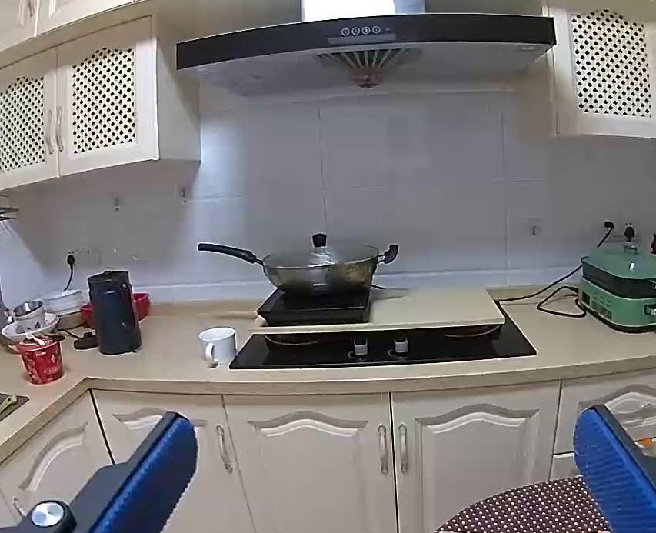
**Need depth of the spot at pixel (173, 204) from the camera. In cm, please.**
160.6 cm.

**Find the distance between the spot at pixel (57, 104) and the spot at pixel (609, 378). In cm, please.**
174.2 cm.

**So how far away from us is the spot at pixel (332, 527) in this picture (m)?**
1.138 m.

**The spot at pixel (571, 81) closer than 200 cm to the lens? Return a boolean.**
True

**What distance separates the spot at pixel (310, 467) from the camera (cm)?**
110.0 cm.

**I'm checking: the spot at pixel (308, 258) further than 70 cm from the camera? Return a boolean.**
True

